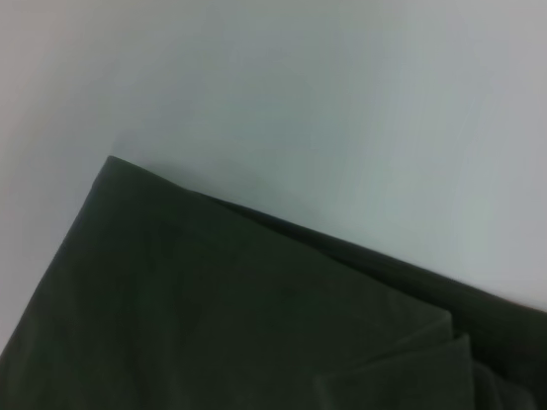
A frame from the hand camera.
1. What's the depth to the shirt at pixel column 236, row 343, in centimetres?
28.3 centimetres
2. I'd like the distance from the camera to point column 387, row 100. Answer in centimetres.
32.2 centimetres
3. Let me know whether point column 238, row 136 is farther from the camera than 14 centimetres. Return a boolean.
true
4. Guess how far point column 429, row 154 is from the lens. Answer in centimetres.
30.5 centimetres
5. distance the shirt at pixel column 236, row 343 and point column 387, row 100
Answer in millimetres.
149 millimetres
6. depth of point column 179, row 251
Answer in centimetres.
30.9 centimetres
